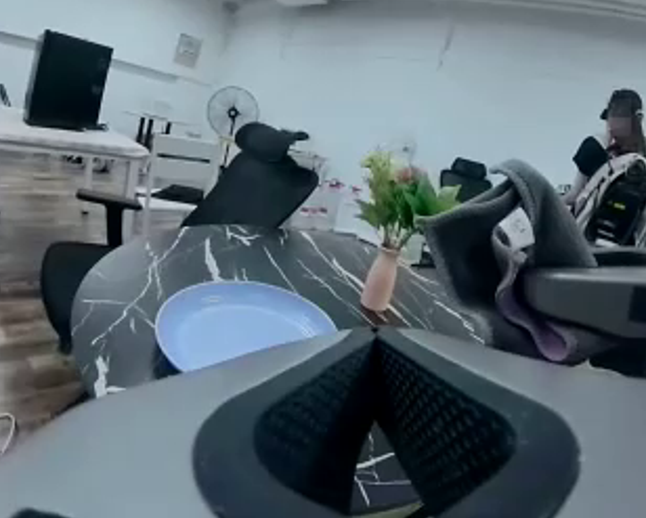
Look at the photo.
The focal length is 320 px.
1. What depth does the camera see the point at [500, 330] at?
Close to 183 millimetres.
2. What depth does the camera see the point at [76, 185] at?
Close to 2906 millimetres.
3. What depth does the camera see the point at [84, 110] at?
Close to 1425 millimetres.
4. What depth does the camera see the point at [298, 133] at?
Close to 1027 millimetres.
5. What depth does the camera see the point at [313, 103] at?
Close to 3768 millimetres.
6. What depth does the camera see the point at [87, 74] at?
Close to 1328 millimetres.
